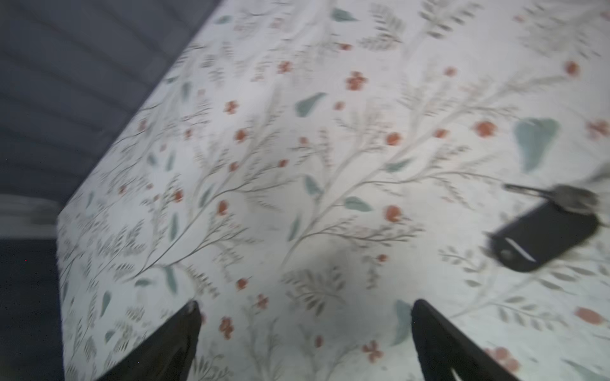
I need to know which of the surface at 527,38 and the surface at 169,193 is farther from the camera.
surface at 169,193
how far apart the surface at 526,80 and the surface at 291,116
Answer in cm. No need to be exact. Digits only.
17
What depth does the camera see the surface at 473,339 at? Answer in cm. No need to be exact. Digits only.
12
For this image, determine the depth of the surface at 245,134. Answer in cm. No need to be exact. Digits only.
23
What's the distance to the surface at 291,116 from the camera position? Answer in cm. No need to be exact. Digits only.
21
